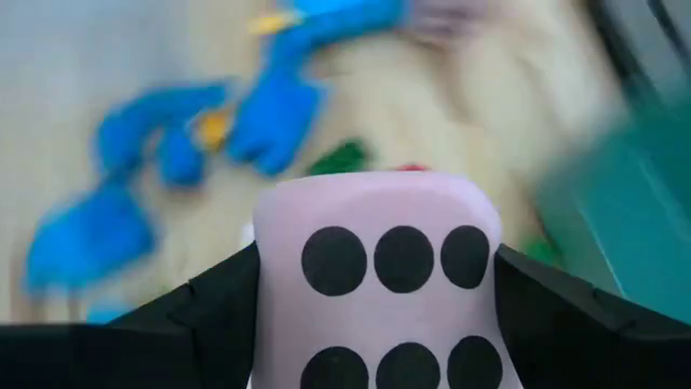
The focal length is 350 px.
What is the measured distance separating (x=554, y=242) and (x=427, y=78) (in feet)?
0.73

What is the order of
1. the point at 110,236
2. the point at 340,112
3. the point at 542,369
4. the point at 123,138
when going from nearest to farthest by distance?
the point at 542,369 → the point at 110,236 → the point at 123,138 → the point at 340,112

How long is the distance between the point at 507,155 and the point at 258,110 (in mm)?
270

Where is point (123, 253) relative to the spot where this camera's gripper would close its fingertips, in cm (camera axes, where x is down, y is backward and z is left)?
(3.0, -18.3, 19.7)

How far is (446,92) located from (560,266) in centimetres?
21.9

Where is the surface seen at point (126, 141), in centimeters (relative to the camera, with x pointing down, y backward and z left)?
(-5.1, -32.2, 20.3)

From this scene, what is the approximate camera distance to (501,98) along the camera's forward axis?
40.5cm

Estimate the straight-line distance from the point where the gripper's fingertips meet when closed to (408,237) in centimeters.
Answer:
2.1

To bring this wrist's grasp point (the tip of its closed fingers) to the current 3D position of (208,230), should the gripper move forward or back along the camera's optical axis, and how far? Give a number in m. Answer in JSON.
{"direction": "forward", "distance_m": 0.226}

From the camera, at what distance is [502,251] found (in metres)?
0.10

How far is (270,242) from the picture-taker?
9.2cm

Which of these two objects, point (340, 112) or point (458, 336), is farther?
point (340, 112)

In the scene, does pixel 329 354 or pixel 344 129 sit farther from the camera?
pixel 344 129

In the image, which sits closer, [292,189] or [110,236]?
[292,189]

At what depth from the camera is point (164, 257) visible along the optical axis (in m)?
0.32

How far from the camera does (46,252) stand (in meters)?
0.29

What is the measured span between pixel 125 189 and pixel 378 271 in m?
0.32

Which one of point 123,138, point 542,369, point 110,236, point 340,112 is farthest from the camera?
point 340,112

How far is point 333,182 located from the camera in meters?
0.09

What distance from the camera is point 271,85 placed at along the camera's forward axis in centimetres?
34.6

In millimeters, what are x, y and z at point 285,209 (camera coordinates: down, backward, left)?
(4, -94, 16)

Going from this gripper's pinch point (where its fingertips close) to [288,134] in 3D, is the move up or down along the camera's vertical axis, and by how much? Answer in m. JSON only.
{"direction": "up", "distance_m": 0.077}

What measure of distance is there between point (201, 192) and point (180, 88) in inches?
4.54

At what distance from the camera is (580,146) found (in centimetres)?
39.8

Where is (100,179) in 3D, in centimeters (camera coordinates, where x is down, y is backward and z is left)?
(-1.5, -33.6, 23.6)

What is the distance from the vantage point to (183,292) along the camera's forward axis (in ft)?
0.23

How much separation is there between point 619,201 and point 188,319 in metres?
0.46
